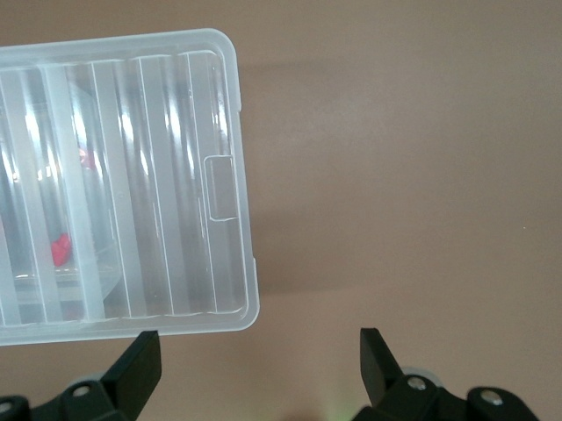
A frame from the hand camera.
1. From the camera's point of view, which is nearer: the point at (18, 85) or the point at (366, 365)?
That would be the point at (366, 365).
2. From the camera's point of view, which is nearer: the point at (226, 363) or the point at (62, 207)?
That would be the point at (62, 207).
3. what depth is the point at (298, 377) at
It's about 68.0 cm away.
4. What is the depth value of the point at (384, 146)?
Its depth is about 61.0 cm.
